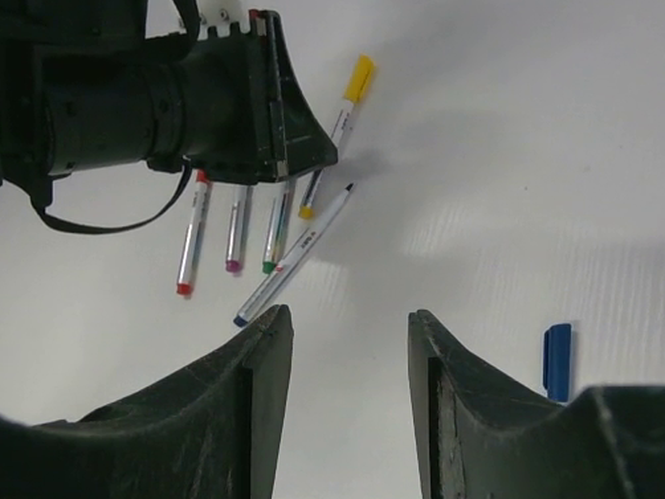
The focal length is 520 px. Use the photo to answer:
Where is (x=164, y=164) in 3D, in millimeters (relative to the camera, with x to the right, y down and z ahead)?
(-91, -46, 293)

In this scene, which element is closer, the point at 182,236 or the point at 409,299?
the point at 409,299

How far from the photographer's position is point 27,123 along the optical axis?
231 mm

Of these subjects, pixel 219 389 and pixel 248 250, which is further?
pixel 248 250

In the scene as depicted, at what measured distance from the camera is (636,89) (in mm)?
307

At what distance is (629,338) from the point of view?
0.867 ft

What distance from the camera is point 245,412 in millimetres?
100

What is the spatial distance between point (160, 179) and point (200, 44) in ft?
0.74

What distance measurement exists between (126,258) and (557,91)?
38.7 cm

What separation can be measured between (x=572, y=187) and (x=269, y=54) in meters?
0.20

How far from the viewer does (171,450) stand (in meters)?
0.07

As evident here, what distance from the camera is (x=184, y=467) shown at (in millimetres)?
70

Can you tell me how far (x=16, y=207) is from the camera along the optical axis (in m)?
0.62

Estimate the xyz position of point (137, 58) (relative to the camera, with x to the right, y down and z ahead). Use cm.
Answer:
(-9.3, -9.1, 25.6)

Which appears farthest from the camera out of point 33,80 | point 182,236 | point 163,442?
point 182,236

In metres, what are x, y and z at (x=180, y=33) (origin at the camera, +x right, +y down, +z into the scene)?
(-0.073, -0.104, 0.256)

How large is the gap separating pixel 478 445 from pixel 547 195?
0.920 feet

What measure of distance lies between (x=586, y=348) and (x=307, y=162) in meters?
0.21

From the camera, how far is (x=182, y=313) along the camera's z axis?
0.43 m

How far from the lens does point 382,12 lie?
0.44 meters

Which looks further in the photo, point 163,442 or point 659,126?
point 659,126

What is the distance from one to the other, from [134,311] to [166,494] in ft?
1.39

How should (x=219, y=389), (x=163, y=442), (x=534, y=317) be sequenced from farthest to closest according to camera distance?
(x=534, y=317) > (x=219, y=389) > (x=163, y=442)
